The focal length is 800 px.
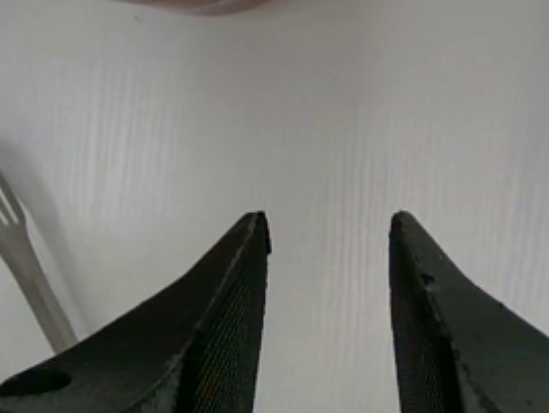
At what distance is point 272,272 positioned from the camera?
1.411 feet

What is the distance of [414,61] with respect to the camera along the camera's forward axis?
394 mm

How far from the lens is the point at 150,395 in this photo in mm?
72

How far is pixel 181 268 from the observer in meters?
0.446

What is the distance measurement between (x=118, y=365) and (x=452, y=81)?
1.096 ft

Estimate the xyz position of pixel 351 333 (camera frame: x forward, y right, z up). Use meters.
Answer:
(0.421, 0.041, -0.065)

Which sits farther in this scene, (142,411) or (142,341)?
(142,341)

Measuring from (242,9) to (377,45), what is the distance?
73 millimetres

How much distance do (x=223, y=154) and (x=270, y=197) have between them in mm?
34

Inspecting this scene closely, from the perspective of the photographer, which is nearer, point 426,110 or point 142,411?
point 142,411

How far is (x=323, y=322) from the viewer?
16.74 inches

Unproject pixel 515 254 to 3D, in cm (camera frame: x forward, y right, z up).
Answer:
(39.1, 12.0, -2.3)

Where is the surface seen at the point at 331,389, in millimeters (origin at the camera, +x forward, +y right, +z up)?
(428, 31, -95)

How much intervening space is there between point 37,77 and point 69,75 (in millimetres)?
21

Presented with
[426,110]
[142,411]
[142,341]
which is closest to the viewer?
[142,411]

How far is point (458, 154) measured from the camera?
0.393 meters

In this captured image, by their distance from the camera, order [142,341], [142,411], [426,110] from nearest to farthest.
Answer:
[142,411], [142,341], [426,110]

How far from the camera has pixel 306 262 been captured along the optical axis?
0.424 meters

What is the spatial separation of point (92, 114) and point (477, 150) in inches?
8.39

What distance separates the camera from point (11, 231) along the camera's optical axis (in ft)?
1.522

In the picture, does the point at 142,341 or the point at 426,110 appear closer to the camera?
the point at 142,341

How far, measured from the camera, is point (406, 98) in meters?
0.398

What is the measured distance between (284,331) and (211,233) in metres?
0.065
